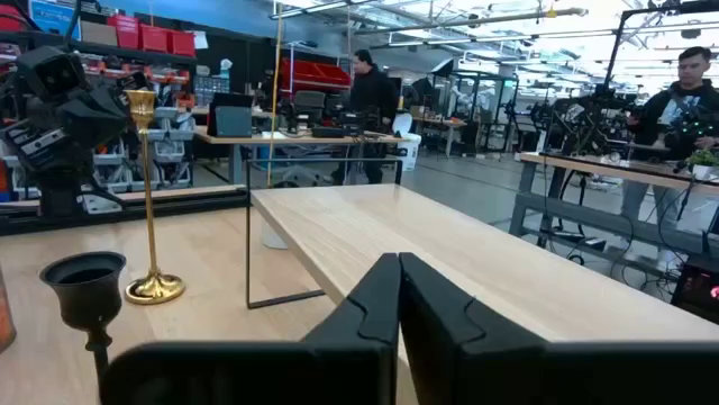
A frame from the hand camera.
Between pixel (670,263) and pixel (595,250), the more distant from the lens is pixel (595,250).
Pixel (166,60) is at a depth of 203 centimetres.
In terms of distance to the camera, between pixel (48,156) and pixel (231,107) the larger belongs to pixel (231,107).
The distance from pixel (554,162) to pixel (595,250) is 68 centimetres.
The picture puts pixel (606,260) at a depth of 241 centimetres.
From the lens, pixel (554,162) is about 230 centimetres away.
